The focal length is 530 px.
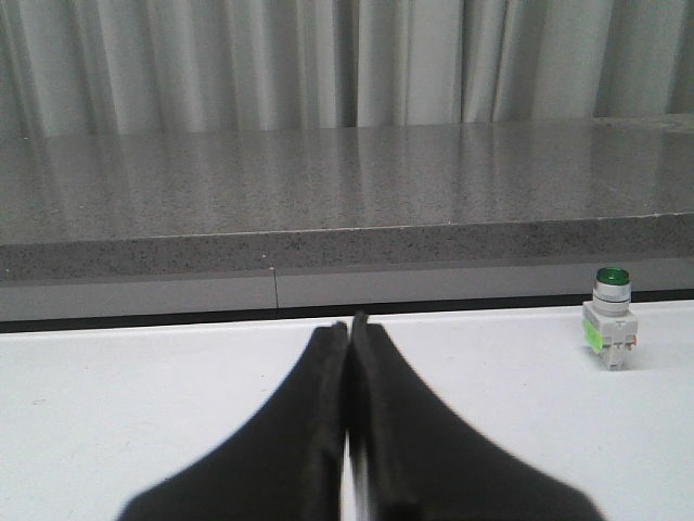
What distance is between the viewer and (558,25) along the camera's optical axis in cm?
109.2

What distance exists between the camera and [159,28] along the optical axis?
1062 millimetres

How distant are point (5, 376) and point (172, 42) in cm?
77.5

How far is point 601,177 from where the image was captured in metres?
0.650

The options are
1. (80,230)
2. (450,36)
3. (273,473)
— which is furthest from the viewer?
(450,36)

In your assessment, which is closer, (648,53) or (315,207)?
(315,207)

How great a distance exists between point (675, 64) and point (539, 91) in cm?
27.3

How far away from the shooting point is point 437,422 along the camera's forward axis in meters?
0.076

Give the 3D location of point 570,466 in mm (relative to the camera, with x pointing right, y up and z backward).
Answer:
(145, -150, -350)

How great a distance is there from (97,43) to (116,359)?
0.811 meters

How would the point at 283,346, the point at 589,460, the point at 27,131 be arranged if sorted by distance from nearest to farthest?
the point at 589,460, the point at 283,346, the point at 27,131

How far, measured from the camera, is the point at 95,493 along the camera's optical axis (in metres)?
0.344

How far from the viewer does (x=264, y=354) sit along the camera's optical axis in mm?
486

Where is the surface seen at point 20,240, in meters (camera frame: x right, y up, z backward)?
(-0.314, -0.004, -0.514)

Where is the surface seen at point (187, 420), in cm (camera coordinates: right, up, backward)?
(-12.2, -13.9, -40.6)

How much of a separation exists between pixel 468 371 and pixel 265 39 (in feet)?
2.701

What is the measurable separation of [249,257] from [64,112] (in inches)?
31.98

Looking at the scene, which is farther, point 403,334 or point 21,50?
point 21,50

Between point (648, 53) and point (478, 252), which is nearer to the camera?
point (478, 252)

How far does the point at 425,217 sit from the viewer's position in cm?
53.3

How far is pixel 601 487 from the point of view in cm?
33.3

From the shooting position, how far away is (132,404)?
426mm

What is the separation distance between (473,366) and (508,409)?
0.058m
